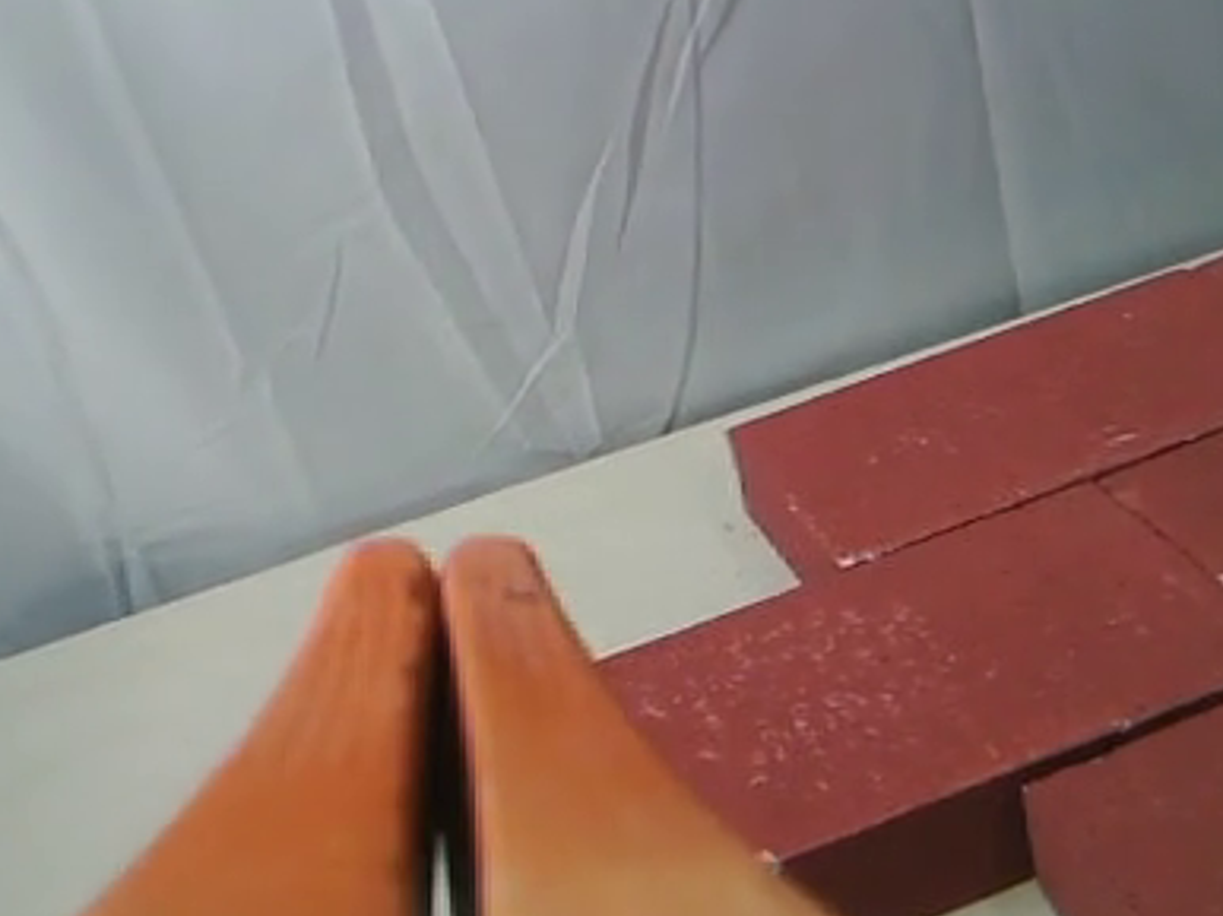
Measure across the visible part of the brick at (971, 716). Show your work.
Actual span ≈ 12.5 cm
Edges: (907, 548), (1029, 868)
Span in pixels = √((1029 - 907)² + (868 - 548)²) = 342 px
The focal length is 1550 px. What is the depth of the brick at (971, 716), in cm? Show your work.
Distance = focal length × actual span / span in pixels = 1550 × 12.5 / 342 = 56.7 cm
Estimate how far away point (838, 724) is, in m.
0.55
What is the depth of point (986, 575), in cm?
59.3
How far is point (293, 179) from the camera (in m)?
0.75
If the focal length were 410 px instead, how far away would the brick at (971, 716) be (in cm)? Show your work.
Distance = focal length × actual span / span in pixels = 410 × 12.5 / 342 = 15.0 cm
